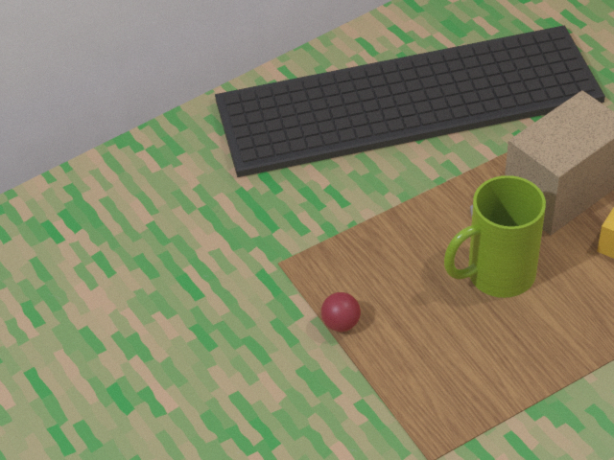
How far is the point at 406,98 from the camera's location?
1514mm

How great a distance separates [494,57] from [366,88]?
159 millimetres

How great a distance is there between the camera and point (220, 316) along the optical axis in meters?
1.341

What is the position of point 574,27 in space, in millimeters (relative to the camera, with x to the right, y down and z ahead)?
(328, -249, 1606)

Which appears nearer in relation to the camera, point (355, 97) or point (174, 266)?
point (174, 266)

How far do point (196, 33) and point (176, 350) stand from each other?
488 millimetres

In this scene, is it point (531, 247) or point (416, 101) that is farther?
point (416, 101)

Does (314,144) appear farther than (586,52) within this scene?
No

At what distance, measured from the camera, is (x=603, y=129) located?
1359mm

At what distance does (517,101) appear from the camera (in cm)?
150.2

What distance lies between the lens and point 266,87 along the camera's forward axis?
5.041ft

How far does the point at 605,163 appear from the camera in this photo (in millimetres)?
1373

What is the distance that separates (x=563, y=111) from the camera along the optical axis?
4.524ft

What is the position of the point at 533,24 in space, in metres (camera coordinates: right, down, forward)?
(0.279, -0.253, 1.613)

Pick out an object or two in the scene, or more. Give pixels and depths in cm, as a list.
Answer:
- keyboard (402,100): 151.2 cm
- ball (341,311): 129.0 cm

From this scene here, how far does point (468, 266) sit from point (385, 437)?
20.3 centimetres

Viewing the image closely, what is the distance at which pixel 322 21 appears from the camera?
5.782 ft

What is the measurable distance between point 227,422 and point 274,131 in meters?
0.378
